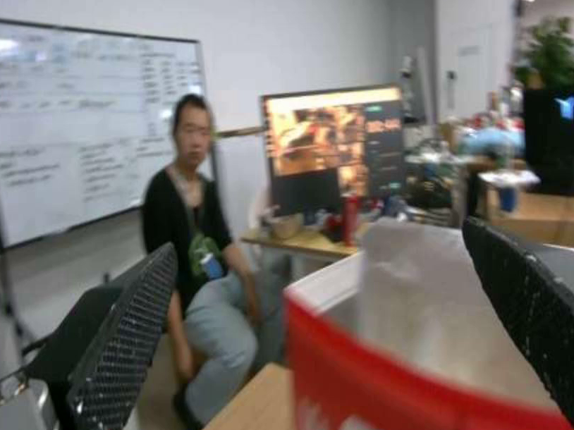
Query: Who's closer to the camera, pixel (83,13) or pixel (236,376)?
Result: I'd say pixel (236,376).
Query: Who's closer to the camera, pixel (369,93) or pixel (147,74)?
Result: I'd say pixel (369,93).
Query: Who's closer to the camera, pixel (26,233) or pixel (187,5)?
Result: I'd say pixel (26,233).
Query: What's the z-distance of pixel (125,118) from the camera?
Result: Depth: 2.3 m.
Query: Measure the straight-line distance from pixel (125,118) to pixel (369,93).
Result: approx 1.6 m
Query: How far apart are pixel (147,74) and pixel (236,376) in real space, point to point?
Result: 1.7 m
